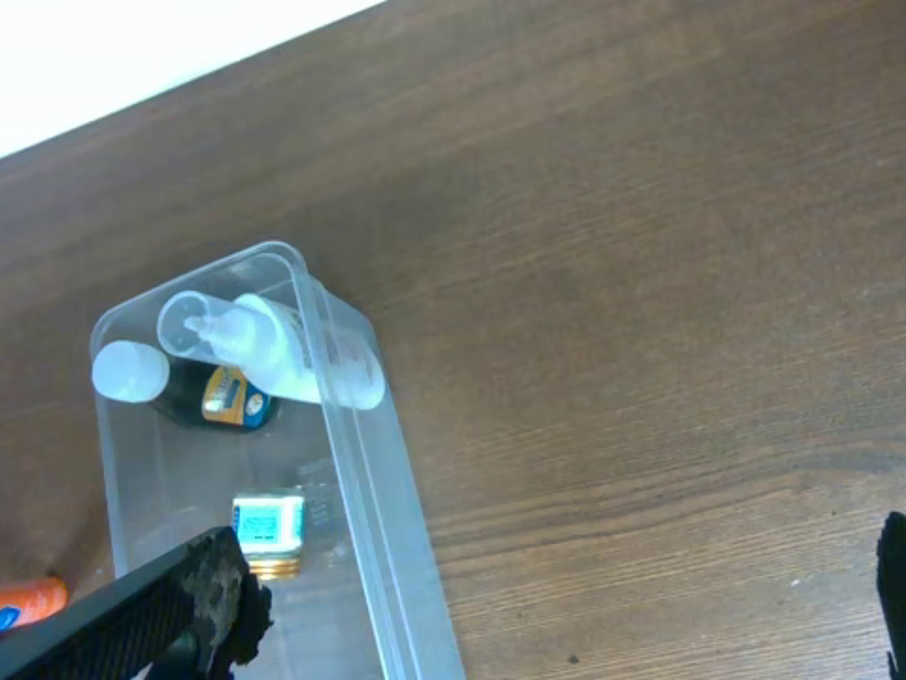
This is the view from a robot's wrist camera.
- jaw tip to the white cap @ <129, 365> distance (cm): 29.9
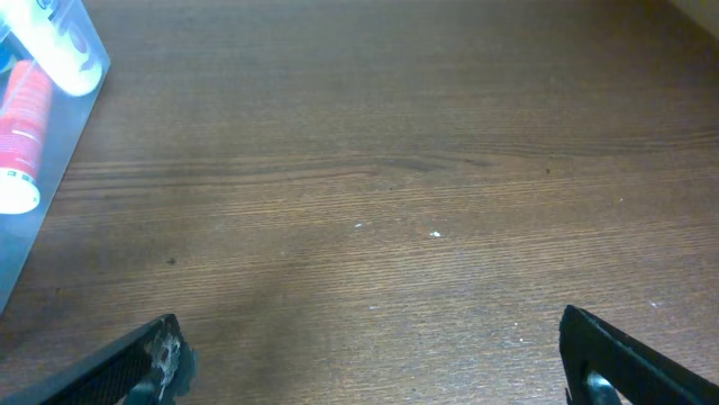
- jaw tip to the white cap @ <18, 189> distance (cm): 26.5
